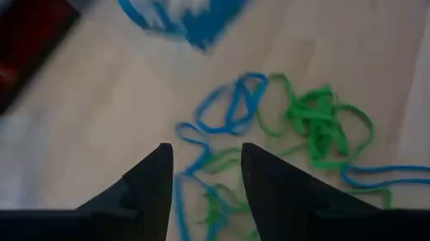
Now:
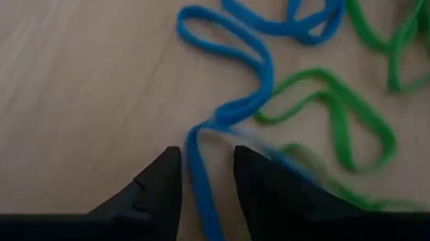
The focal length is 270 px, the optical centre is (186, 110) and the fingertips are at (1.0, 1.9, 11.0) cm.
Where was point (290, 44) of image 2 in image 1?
[226, 135]
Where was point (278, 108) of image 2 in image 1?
[215, 166]
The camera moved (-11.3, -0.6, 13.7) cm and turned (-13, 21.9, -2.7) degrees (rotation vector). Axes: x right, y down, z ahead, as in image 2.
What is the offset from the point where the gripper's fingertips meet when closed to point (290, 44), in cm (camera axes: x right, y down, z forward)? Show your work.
In image 1: (226, 135)
Lens distortion: small
Without the rotation = (226, 135) rotated by (13, -21.9, 2.7) degrees = (121, 72)
Disparity in x = 121 − 290 = -169 px
Pixels from centre = 121 − 186 = -65 px
Depth = (focal length × move right − pixels from centre × move ahead) ÷ disparity = (270 × (-11.3) − (-65) × 13.7) ÷ (-169) = (-3051 − (-890.5)) ÷ (-169) = -2160.5 ÷ (-169) = 12.8 cm
Right of the camera = (x − centre x) × depth ÷ focal length = (290 − 186) × 12.8 ÷ 270 = 4.9 cm
Down from the camera = (y − centre y) × depth ÷ focal length = (44 − 110) × 12.8 ÷ 270 = -3.1 cm
From the fingertips = (right, down, depth) − fingertips = (4.9, -3.1, 12.8) − (1.0, 1.9, 11.0) = (3.9, -5.0, 1.8) cm
Between the fingers? no
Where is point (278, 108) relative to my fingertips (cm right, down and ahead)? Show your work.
In image 1: (215, 166)
Lens distortion: small
Without the rotation = (215, 166) rotated by (13, -21.9, 2.7) degrees = (109, 103)
Disparity in x = 109 − 278 = -169 px
Pixels from centre = 109 − 186 = -77 px
Depth = (focal length × move right − pixels from centre × move ahead) ÷ disparity = (270 × (-11.3) − (-77) × 13.7) ÷ (-169) = (-3051 − (-1054.9)) ÷ (-169) = -1996.1 ÷ (-169) = 11.8 cm
Right of the camera = (x − centre x) × depth ÷ focal length = (278 − 186) × 11.8 ÷ 270 = 4.0 cm
Down from the camera = (y − centre y) × depth ÷ focal length = (108 − 110) × 11.8 ÷ 270 = -0.1 cm
From the fingertips = (right, down, depth) − fingertips = (4.0, -0.1, 11.8) − (1.0, 1.9, 11.0) = (3.0, -2.0, 0.8) cm
Between the fingers? maybe
